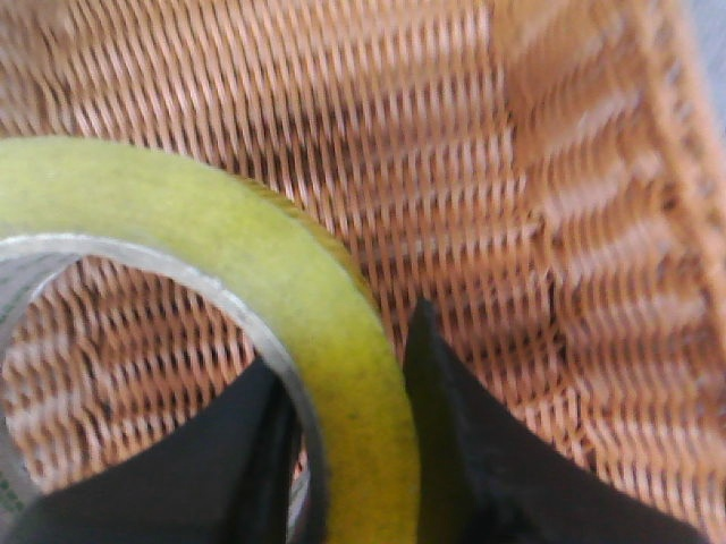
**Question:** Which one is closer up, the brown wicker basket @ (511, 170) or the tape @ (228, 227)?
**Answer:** The tape is nearer.

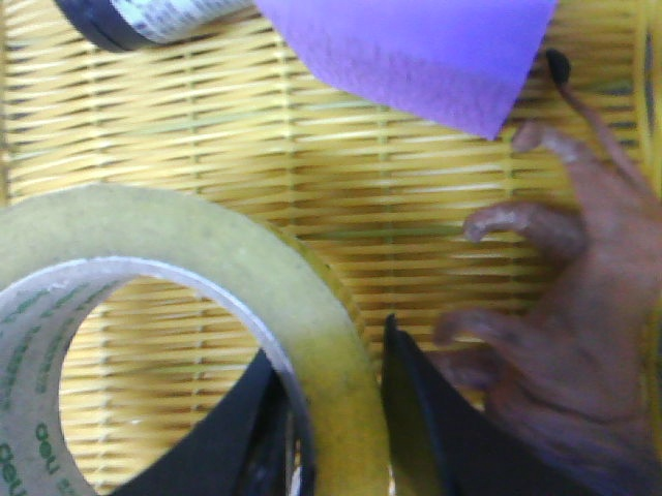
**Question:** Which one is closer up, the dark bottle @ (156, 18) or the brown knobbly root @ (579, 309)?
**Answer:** The brown knobbly root is nearer.

